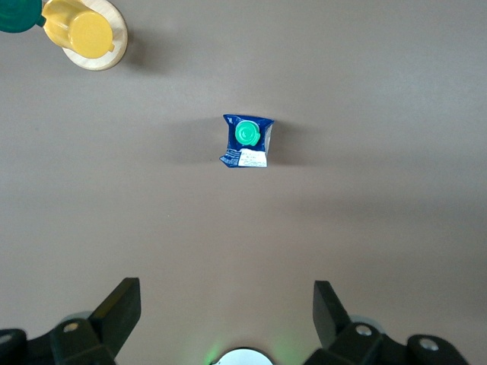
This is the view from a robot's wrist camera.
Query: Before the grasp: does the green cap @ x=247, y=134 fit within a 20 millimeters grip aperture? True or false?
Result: False
